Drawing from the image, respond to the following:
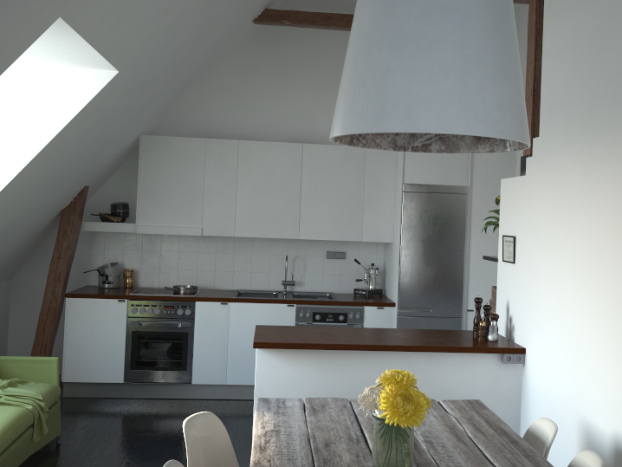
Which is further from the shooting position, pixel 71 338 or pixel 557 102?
pixel 71 338

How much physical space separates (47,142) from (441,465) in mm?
3509

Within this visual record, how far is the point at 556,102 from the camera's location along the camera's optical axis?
4.32m

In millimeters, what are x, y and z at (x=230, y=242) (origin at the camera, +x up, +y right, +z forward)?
(-83, -789, 7689)

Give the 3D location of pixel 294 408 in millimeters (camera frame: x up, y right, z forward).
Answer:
(-814, -72, 3632)

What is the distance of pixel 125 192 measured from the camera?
7.63 m

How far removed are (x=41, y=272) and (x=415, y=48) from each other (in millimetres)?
6080

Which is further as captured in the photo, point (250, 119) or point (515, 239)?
point (250, 119)

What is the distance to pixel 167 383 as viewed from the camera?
22.8 ft

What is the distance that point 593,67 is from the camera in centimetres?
381

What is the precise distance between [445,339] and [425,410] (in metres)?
2.38

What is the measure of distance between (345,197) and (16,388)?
3.32 meters

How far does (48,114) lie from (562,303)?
3.46 m

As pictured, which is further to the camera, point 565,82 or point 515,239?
point 515,239

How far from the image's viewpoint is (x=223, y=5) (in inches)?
235

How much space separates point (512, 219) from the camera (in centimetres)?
508

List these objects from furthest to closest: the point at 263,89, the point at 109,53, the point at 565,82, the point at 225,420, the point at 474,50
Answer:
the point at 263,89 → the point at 225,420 → the point at 109,53 → the point at 565,82 → the point at 474,50

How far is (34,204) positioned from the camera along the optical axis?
20.0 ft

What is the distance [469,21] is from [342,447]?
169 centimetres

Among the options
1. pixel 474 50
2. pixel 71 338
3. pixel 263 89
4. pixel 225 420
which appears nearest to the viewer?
pixel 474 50

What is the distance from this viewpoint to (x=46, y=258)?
7607mm

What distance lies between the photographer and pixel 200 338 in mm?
6957

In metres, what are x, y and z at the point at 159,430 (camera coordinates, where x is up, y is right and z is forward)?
(-1.50, -1.15, 6.03)
